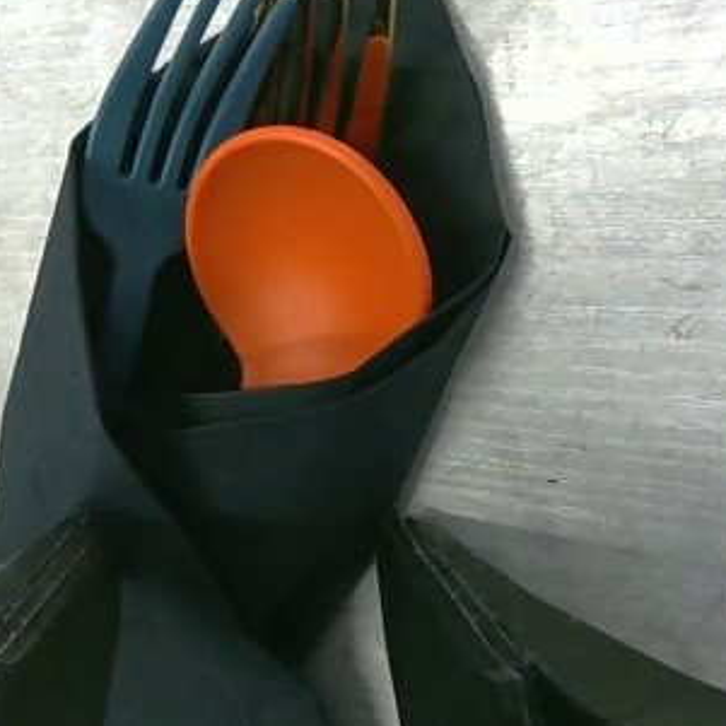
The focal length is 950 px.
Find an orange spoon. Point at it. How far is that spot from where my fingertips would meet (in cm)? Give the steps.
Where the fingertips would meet: at (234, 526), depth ≈ 14.9 cm
Orange spoon: at (307, 254), depth ≈ 13.3 cm
Ahead = object depth − fingertip depth = 13.3 − 14.9 = -1.6 cm
Right of the fingertips ≈ 1.0 cm
Down from the fingertips ≈ -4.0 cm
Total distance = √(ahead² + right² + down²) = √((-1.6)² + 1.0² + (-4.0)²) = 4.4 cm
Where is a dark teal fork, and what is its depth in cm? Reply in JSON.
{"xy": [179, 73], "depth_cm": 13.7}
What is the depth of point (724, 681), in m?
0.126
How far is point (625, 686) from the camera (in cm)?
7.8
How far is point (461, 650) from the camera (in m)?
0.095
